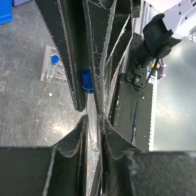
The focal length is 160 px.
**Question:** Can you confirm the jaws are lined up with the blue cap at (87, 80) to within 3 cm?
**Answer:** No

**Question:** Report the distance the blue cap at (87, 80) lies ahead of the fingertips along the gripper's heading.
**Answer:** Approximately 6 mm

